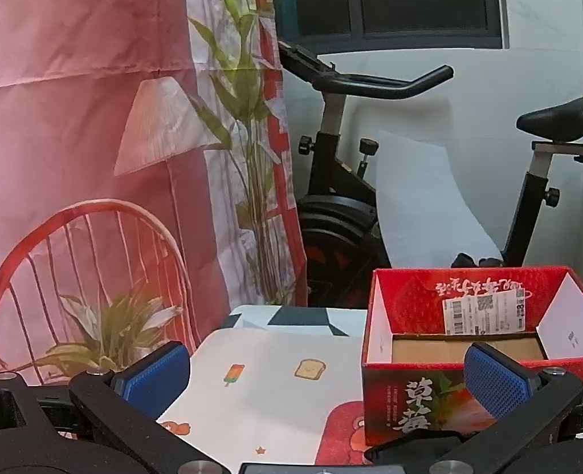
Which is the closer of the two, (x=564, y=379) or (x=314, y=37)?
(x=564, y=379)

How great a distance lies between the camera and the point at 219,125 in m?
0.75

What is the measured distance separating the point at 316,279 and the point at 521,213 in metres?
0.64

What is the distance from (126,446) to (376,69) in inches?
55.52

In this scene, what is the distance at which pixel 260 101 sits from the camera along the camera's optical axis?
35.65 inches

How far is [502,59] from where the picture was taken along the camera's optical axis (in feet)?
3.79

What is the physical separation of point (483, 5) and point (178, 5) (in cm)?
115.2

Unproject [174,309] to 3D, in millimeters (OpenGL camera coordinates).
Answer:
(-183, -111, -641)

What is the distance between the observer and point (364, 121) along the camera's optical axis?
1374mm

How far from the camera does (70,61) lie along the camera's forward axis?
40.9cm

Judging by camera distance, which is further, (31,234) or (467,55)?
(467,55)

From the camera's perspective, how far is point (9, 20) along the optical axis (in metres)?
0.32

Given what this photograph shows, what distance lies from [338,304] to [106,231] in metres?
0.90

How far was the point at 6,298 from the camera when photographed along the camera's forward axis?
1.132 feet

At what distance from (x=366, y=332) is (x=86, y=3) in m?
0.52

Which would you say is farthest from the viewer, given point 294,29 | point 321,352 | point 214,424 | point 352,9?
point 294,29

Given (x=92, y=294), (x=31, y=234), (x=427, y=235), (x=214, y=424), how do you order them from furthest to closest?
(x=427, y=235), (x=214, y=424), (x=92, y=294), (x=31, y=234)

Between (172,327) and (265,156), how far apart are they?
0.45 meters

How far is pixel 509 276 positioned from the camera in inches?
22.58

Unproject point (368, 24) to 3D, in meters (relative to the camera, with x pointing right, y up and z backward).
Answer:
(0.266, 0.774, -1.394)

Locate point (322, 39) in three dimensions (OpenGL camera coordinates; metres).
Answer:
(0.105, 0.730, -1.452)

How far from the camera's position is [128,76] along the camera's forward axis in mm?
511

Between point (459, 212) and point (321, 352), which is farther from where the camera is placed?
point (459, 212)
